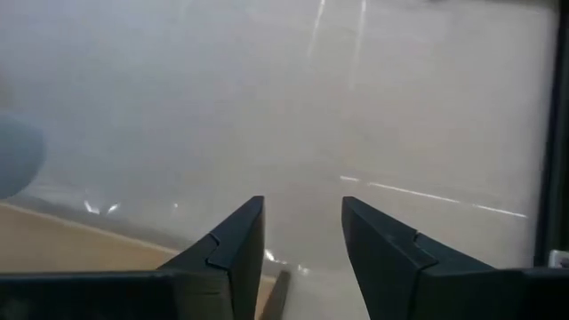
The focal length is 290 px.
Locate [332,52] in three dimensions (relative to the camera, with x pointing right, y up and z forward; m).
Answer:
(0.057, 0.130, 0.345)

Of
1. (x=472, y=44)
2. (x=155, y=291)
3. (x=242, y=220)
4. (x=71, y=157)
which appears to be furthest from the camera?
(x=71, y=157)

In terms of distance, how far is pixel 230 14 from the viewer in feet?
1.214

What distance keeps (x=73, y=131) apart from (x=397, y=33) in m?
0.419

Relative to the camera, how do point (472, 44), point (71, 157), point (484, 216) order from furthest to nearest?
point (71, 157) → point (472, 44) → point (484, 216)

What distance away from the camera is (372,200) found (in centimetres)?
30.9

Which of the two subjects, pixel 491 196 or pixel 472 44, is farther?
pixel 472 44

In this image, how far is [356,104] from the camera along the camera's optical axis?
33.0 cm

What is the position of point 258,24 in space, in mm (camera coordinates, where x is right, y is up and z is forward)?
(-33, 172, 363)

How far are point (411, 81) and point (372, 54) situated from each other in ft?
0.177

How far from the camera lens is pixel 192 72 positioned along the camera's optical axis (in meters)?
0.360

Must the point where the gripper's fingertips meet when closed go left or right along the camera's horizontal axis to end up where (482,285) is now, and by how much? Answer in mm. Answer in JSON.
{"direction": "right", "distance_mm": 20}

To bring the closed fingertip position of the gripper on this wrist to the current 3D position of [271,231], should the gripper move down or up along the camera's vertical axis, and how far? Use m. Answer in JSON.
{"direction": "down", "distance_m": 0.058}

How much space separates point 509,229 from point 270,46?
0.329 meters

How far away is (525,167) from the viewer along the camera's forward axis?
0.974 ft

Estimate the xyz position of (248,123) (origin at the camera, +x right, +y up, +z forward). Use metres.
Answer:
(-0.042, 0.044, 0.340)

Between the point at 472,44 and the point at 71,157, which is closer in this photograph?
the point at 472,44

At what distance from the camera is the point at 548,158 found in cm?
29.6

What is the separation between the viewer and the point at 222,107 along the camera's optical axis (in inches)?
13.68

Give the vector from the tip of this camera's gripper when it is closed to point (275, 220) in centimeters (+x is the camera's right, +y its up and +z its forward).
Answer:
(-2.0, -4.7, 20.7)

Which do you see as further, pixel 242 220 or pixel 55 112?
pixel 55 112

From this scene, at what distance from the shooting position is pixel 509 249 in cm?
28.4

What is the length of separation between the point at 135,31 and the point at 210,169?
0.219 m

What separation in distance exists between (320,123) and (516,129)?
0.209m

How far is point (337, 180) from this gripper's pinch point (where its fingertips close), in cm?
21.3

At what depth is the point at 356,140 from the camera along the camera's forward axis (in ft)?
1.058

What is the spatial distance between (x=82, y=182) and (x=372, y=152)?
0.346 metres
